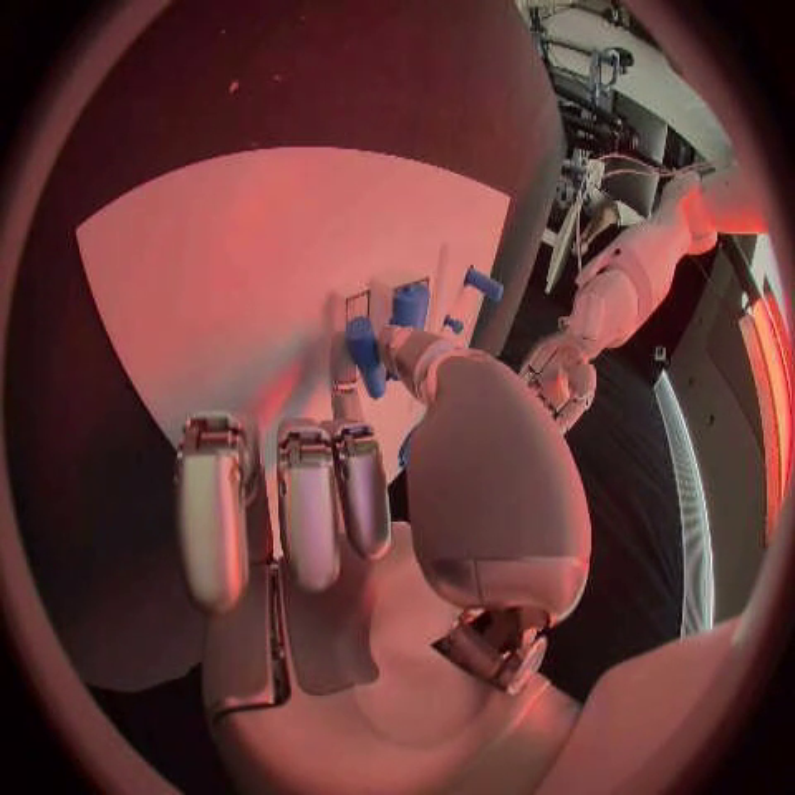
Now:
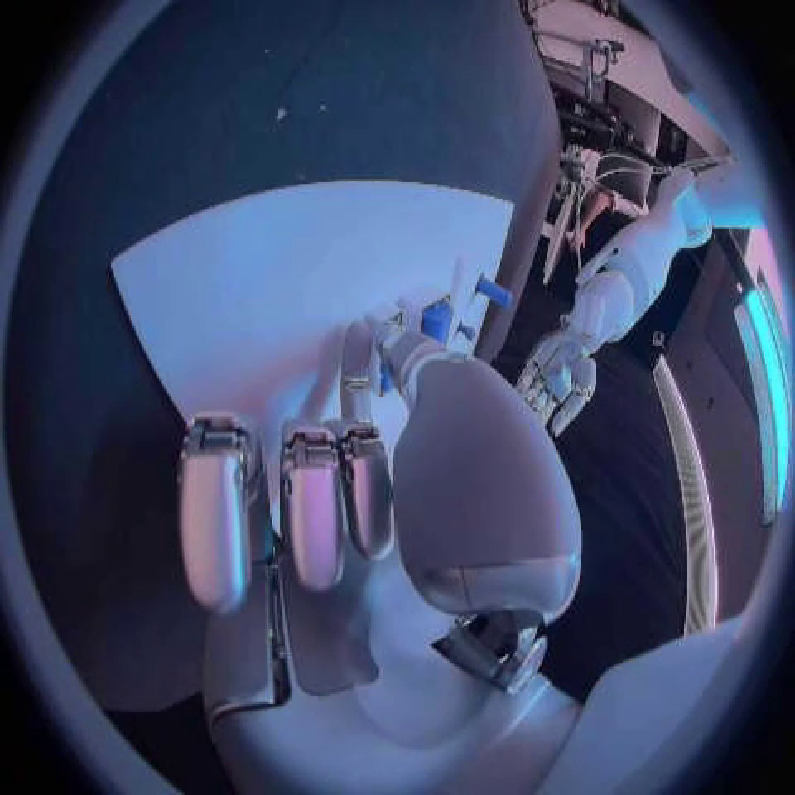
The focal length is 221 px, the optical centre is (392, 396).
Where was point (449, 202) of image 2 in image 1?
[432, 184]
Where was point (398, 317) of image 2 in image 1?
[365, 296]
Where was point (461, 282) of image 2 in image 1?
[447, 271]
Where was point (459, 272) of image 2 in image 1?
[444, 259]
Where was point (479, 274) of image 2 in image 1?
[468, 264]
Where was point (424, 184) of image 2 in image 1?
[402, 161]
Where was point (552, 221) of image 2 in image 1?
[555, 229]
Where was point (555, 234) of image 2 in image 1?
[558, 242]
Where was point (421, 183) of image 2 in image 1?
[398, 159]
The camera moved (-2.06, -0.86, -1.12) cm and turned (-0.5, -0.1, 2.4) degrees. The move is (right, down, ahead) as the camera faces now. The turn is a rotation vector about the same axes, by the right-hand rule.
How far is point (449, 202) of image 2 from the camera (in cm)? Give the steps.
Match in image 1: (432, 184)
Lens distortion: too large to triangulate
Depth by eye ≈ 15.1 cm
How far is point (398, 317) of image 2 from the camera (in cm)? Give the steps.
Match in image 1: (365, 296)
Lens distortion: too large to triangulate
Depth by eye ≈ 14.4 cm
